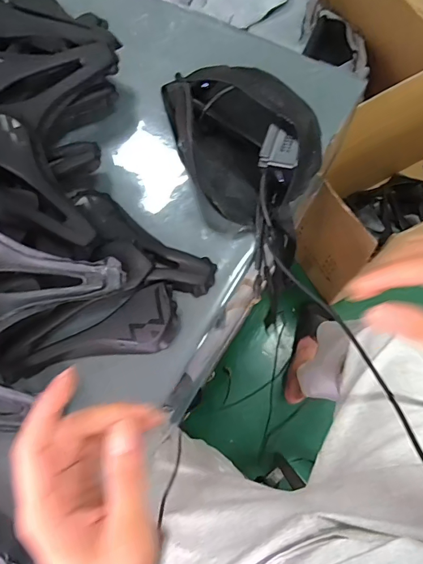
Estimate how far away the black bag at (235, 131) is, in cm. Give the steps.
Opposite edges: (201, 68), (250, 230)
Actual size ≈ 24.2 cm
Size in pixels = √((250 − 201)² + (230 − 68)²) = 169 px
Focal length ≈ 400 px
Distance = focal length × actual size / size in pixels = 400 × 24.2 / 169 = 57.3 cm
